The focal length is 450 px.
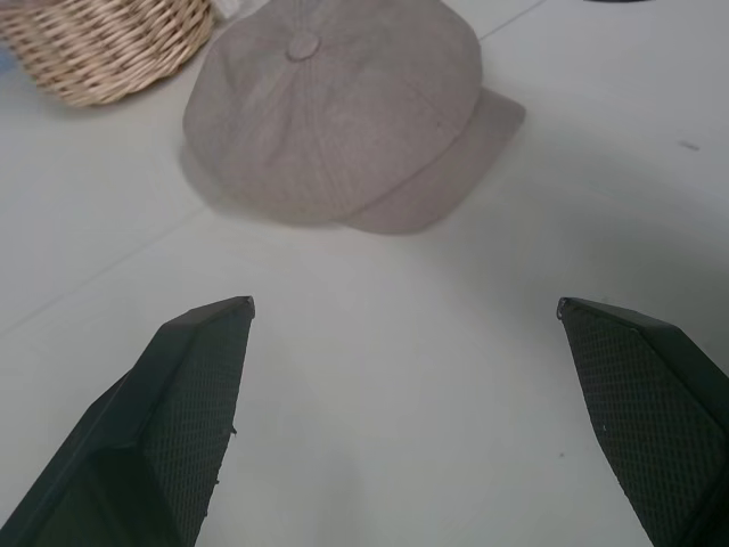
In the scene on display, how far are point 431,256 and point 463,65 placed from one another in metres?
0.134

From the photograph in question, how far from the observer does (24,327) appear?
30.5 cm

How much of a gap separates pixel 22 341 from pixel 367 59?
0.977 ft

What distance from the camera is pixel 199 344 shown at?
0.240ft

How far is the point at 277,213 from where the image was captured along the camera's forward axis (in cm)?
29.9

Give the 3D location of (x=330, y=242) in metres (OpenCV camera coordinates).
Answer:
(-0.021, -0.021, 0.284)

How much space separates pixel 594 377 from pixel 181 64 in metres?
0.473

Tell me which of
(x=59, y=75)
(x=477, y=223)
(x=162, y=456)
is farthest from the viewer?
(x=59, y=75)

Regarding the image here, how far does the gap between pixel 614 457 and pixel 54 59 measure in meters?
0.502

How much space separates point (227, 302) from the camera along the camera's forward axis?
0.096 m

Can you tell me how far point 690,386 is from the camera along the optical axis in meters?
0.064

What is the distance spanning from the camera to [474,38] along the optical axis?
304 millimetres

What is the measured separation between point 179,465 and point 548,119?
30.9 centimetres

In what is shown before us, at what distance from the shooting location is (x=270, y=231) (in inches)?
11.73

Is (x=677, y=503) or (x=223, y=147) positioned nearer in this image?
(x=677, y=503)

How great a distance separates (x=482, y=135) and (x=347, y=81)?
0.316 ft

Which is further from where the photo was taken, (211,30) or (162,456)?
(211,30)

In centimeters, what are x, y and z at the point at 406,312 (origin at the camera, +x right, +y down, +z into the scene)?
(2.3, 2.1, 24.8)

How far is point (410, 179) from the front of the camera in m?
0.295

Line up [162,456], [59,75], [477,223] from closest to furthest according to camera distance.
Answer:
[162,456] → [477,223] → [59,75]

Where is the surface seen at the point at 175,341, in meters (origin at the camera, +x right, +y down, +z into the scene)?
(-0.030, 0.011, 0.072)

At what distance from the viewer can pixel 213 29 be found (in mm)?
464

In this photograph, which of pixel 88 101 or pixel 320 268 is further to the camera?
pixel 88 101
